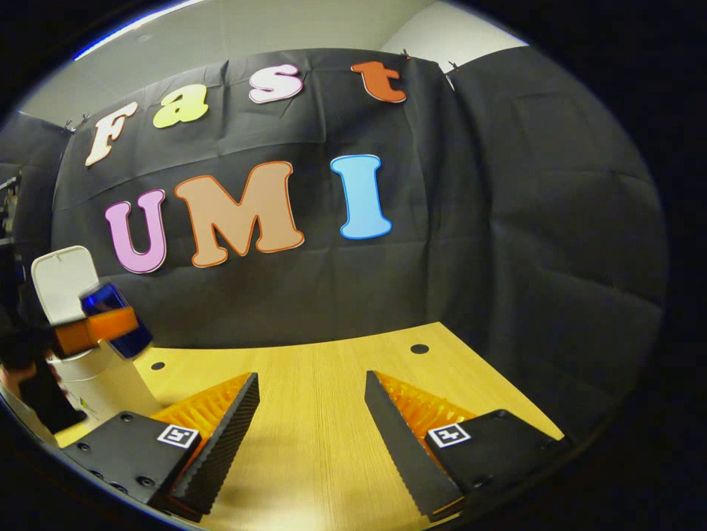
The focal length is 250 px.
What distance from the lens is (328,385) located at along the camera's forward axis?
54.4 cm

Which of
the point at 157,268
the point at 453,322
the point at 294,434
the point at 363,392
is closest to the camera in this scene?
the point at 294,434

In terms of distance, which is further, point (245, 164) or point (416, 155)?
point (416, 155)

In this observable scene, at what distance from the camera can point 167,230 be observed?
61.5cm

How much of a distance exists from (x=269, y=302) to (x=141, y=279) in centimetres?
48.1

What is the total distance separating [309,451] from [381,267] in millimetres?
627

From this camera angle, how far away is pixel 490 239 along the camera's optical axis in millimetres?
873

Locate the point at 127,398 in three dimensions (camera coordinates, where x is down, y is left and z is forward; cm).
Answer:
(26.2, 38.9, 22.1)

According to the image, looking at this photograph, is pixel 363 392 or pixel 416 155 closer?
pixel 363 392

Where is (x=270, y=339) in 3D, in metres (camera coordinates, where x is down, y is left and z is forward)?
(0.280, 0.274, 0.753)

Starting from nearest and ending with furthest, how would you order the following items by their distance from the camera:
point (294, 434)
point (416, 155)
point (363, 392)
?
point (294, 434), point (363, 392), point (416, 155)

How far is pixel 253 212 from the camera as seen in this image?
67.6 cm

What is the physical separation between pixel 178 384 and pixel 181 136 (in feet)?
3.020

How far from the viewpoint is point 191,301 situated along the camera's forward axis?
2.190 ft

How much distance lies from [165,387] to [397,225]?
0.912 meters

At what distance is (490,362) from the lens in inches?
35.49

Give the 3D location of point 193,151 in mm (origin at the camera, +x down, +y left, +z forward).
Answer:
(-450, 495, 601)

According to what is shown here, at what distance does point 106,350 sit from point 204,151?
71.1cm

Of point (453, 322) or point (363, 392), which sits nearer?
point (363, 392)

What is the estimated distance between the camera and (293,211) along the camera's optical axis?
70.5 cm

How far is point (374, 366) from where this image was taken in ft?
2.052

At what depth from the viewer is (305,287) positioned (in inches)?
29.59

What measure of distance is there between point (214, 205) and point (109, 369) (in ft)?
1.945
